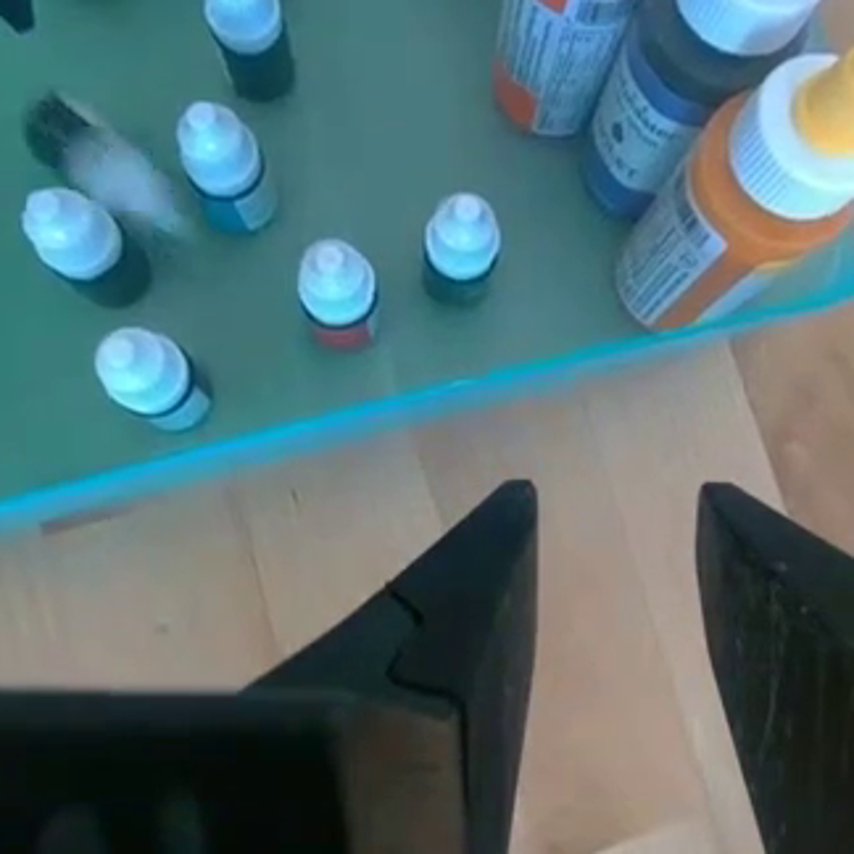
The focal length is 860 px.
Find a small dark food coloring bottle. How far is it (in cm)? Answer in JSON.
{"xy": [77, 241], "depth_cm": 18.6}
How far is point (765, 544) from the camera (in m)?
0.084
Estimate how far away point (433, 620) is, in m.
0.067
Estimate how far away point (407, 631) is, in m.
0.065
